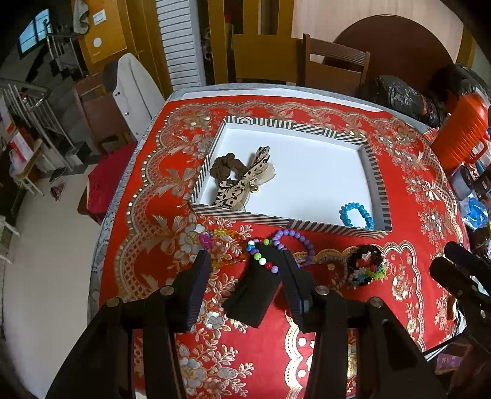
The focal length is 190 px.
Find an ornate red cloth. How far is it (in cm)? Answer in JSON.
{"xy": [226, 358], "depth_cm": 19.2}
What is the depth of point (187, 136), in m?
0.40
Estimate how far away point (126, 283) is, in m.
0.24
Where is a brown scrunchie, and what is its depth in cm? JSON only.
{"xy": [224, 164], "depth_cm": 32.0}
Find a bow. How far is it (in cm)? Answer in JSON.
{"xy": [232, 197], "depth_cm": 28.4}
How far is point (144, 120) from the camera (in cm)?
77.0
